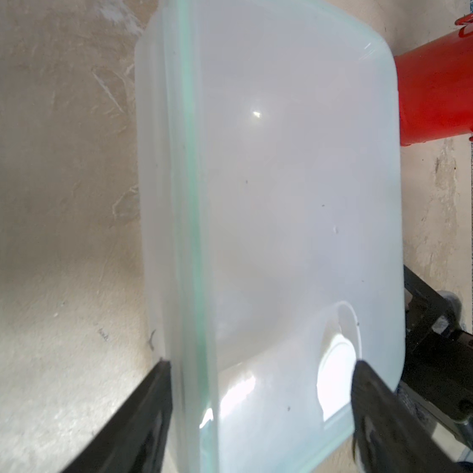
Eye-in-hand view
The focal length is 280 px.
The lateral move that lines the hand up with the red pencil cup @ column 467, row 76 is 0.172 m right.
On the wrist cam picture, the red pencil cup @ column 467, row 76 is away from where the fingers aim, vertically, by 0.076 m up.
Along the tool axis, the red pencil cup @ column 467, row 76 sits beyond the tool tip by 0.199 m.
